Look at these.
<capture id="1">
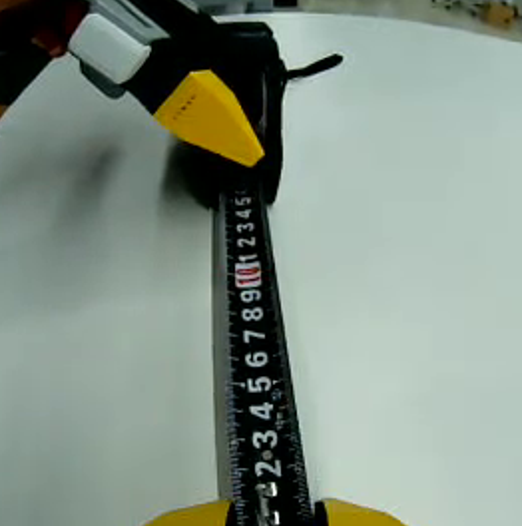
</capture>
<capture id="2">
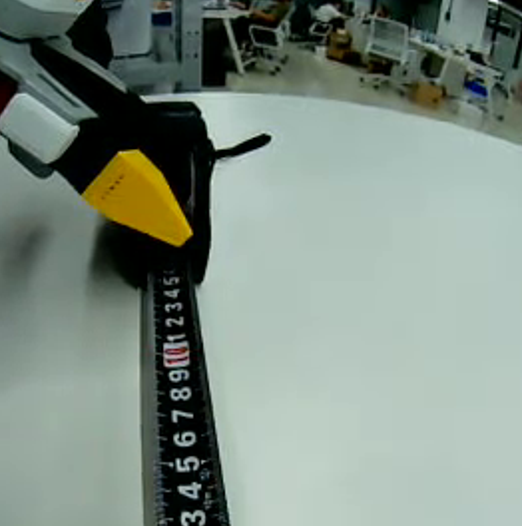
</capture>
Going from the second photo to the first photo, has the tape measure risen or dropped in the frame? risen
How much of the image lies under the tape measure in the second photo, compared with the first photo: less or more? less
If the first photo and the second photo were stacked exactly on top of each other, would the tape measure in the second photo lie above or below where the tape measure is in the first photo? below
